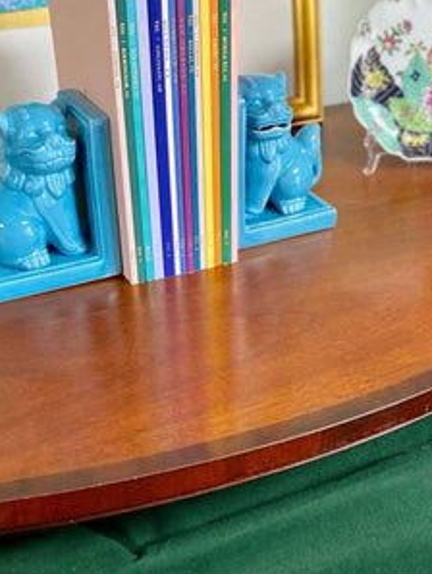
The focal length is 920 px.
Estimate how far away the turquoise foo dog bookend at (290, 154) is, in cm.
79.6
